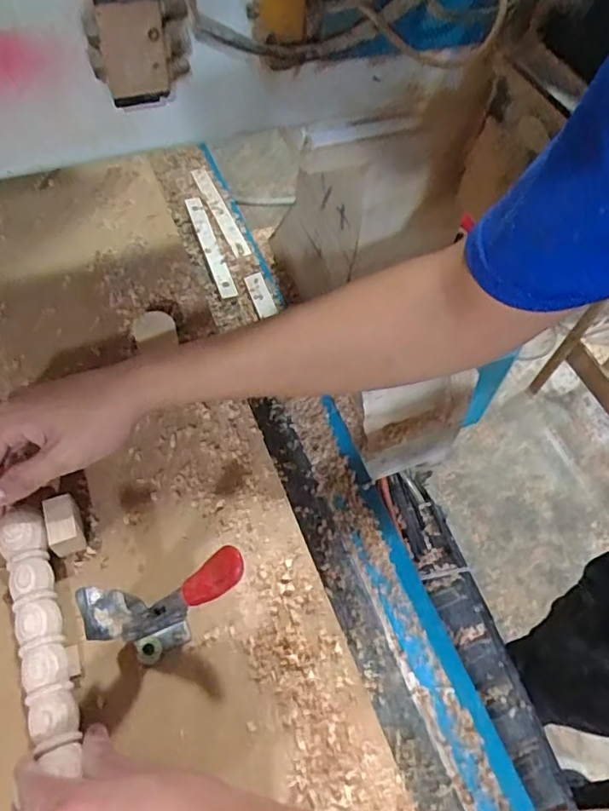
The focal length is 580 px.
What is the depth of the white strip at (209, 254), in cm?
81.8
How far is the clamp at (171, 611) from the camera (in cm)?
38.3
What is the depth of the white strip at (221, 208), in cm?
86.0
